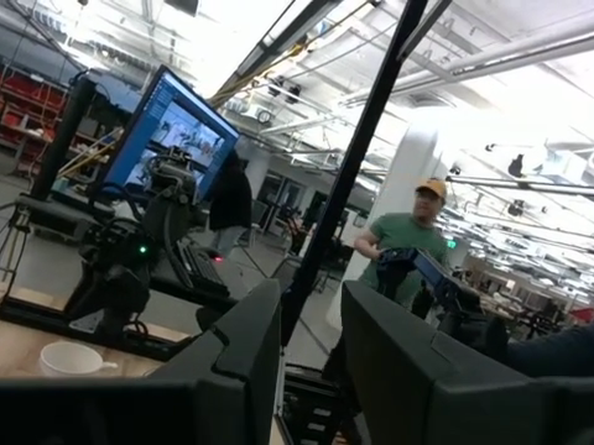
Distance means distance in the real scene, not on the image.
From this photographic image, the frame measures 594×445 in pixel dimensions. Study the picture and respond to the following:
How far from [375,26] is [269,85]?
1.625 metres

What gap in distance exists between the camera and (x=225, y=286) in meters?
1.098

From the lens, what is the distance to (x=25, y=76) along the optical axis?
358.9 centimetres

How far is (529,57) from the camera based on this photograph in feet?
8.188

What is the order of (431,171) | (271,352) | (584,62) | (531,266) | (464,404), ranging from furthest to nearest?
(531,266)
(431,171)
(584,62)
(271,352)
(464,404)

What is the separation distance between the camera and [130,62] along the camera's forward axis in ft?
13.330

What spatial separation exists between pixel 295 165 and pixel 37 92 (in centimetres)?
269.0

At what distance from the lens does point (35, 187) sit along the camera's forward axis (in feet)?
3.363

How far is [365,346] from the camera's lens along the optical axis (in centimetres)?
8.6

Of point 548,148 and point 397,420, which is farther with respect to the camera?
point 548,148

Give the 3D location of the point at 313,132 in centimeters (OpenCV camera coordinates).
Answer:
(18.1, -102.0, 458.9)

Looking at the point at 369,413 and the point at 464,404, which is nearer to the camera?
the point at 464,404

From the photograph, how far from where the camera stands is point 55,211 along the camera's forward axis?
38.26 inches

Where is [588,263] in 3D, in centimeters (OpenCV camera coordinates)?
(295.2, 42.2, 419.3)

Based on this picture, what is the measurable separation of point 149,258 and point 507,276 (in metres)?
4.627

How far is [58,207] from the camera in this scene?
1013 millimetres

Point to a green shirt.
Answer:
[402,245]

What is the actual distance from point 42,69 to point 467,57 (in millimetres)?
3785
